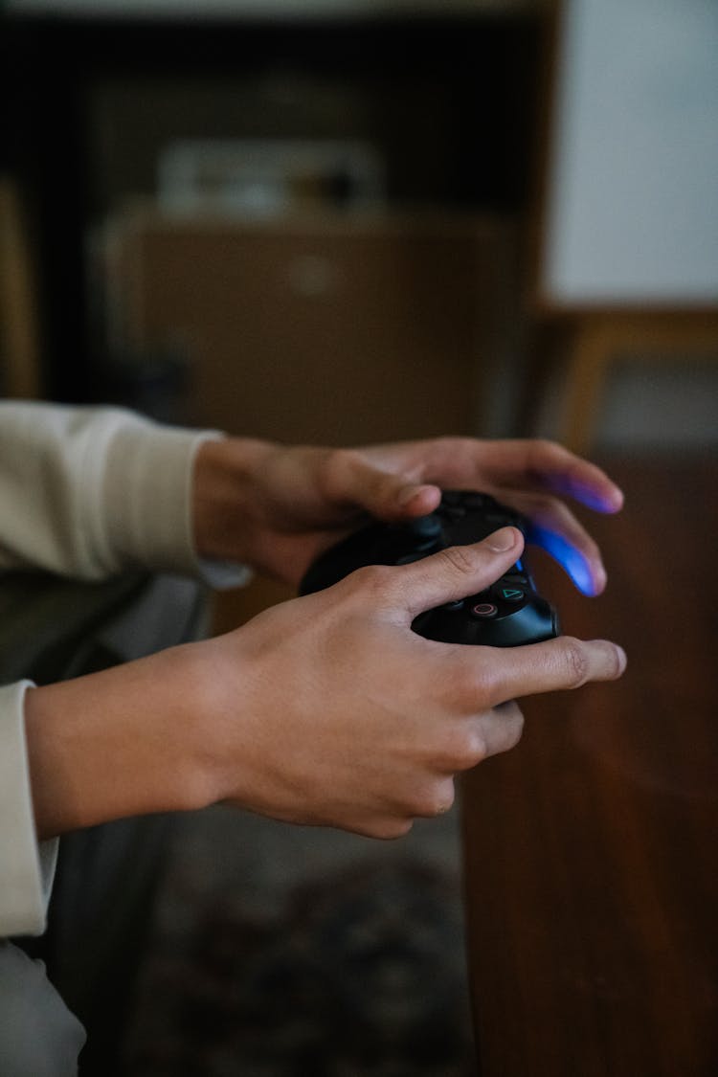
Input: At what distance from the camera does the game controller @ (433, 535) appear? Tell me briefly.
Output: The range from the camera to the game controller @ (433, 535) is 62.3 cm.
